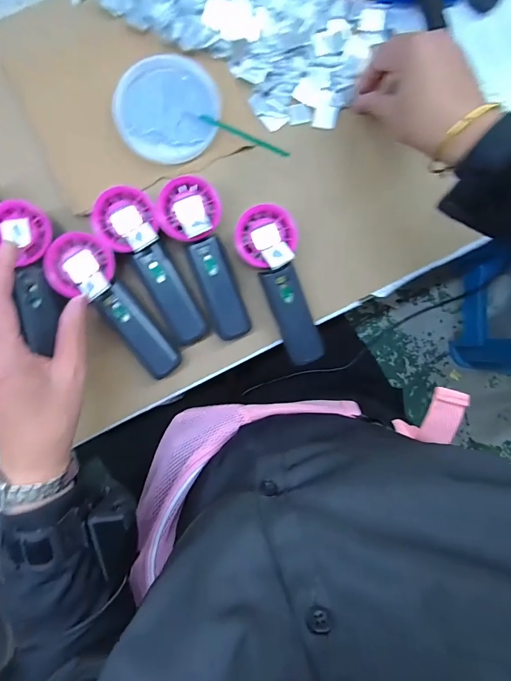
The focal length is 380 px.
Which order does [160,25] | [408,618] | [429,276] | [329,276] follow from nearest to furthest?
[408,618], [160,25], [329,276], [429,276]

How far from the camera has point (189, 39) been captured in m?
0.360

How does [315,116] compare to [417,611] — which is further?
[315,116]

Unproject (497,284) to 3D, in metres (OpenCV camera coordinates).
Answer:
(0.752, -0.177, 1.209)

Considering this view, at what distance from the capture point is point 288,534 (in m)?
0.217

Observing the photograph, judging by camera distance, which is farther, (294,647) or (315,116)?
(315,116)

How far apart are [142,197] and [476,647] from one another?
36.1 centimetres

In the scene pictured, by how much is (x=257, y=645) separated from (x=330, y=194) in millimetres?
439

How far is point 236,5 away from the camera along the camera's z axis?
13.76 inches

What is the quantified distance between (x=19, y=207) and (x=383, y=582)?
1.261 feet

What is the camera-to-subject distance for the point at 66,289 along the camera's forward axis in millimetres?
337

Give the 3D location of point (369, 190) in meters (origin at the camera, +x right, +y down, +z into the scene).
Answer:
(0.138, -0.184, 0.459)

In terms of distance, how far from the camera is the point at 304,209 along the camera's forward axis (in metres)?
0.479

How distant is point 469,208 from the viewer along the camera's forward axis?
35.1 centimetres

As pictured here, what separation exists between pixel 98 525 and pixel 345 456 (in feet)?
0.642

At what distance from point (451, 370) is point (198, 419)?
1.006 meters

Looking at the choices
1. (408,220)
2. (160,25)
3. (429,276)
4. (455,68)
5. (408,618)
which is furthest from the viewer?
(429,276)

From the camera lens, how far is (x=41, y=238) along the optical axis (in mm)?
331

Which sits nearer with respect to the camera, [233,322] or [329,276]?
[233,322]

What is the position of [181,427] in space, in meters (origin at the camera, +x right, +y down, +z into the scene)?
(-0.085, 0.097, 0.432)

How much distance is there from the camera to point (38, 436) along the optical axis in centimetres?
27.5

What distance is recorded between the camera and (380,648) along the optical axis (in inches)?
6.56

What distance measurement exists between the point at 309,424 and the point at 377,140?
0.314 meters
